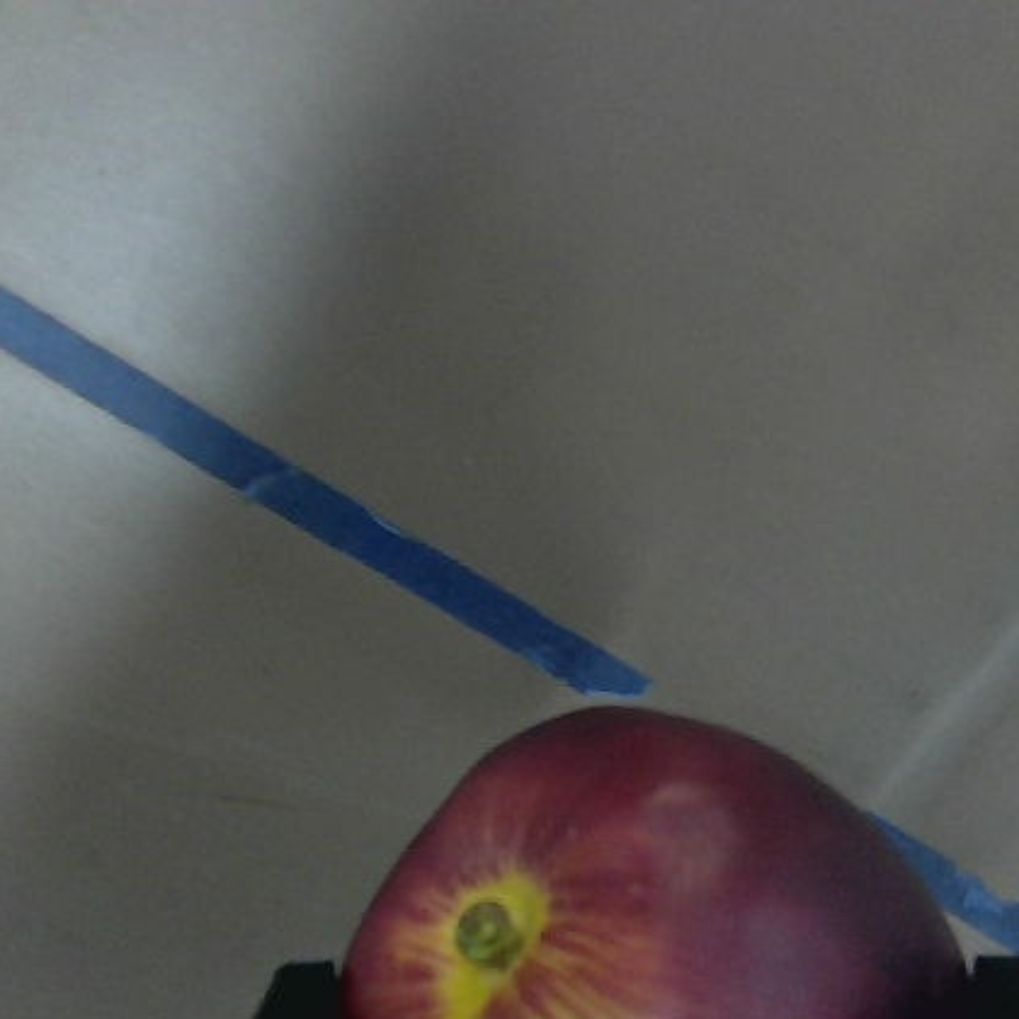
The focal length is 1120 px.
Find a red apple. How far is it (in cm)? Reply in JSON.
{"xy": [644, 952], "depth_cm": 12.5}
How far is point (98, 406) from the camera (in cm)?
20.3
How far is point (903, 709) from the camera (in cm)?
21.8
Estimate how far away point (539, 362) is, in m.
0.199
